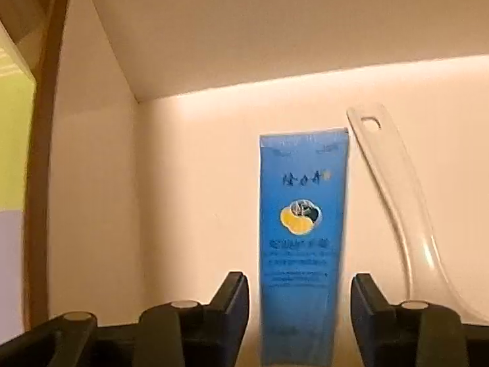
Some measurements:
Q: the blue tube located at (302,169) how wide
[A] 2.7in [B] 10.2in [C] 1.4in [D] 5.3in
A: [C] 1.4in
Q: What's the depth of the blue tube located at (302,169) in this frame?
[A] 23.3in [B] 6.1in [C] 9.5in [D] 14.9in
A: [C] 9.5in
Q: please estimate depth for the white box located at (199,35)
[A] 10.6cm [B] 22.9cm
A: [B] 22.9cm
